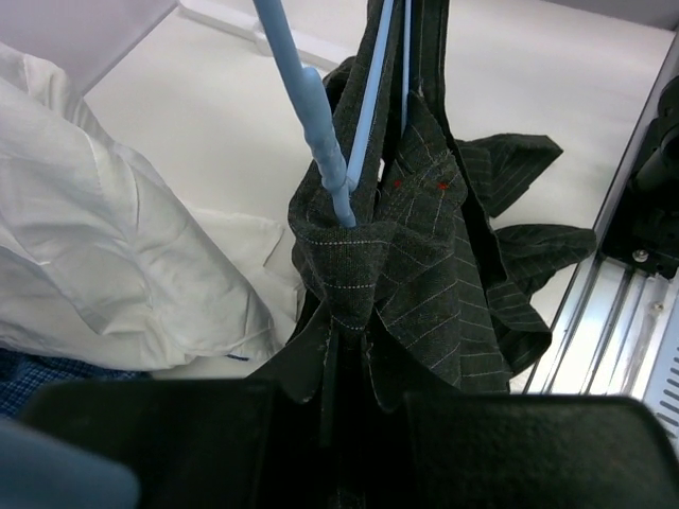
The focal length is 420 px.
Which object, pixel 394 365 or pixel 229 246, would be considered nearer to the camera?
pixel 394 365

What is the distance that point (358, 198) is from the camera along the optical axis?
0.12 m

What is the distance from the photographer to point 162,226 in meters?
0.24

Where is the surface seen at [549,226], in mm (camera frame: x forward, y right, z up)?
(409, 203, 29)

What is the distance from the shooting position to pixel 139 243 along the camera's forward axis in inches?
9.52

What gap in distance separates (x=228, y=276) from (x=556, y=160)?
15.70 inches

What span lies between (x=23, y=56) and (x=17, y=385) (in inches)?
13.27

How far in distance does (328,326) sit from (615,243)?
420mm

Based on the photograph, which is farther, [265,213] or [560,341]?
[265,213]

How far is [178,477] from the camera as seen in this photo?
3.0 cm

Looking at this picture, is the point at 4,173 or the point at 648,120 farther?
the point at 648,120

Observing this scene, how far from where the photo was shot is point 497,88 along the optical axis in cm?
53.5

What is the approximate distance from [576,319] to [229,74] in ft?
1.80

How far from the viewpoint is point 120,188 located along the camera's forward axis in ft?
0.69

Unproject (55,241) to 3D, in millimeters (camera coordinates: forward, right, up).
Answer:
(242, -171, 8)

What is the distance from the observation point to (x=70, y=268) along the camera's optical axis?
265 mm

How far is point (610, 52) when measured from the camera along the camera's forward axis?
0.54 m
